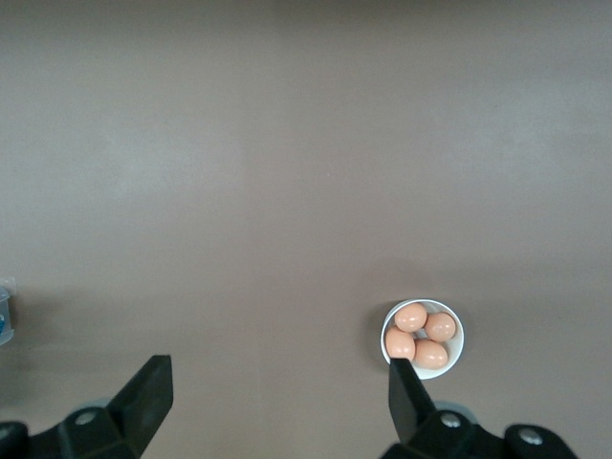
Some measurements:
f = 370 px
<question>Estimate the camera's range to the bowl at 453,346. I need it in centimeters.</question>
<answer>53.3 cm.</answer>
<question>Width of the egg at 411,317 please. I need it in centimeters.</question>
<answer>3.4 cm.</answer>
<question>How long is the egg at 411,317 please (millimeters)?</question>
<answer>49 mm.</answer>
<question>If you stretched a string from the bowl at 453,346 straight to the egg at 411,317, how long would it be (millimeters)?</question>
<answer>80 mm.</answer>
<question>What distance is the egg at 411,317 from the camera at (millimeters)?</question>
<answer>520 mm.</answer>
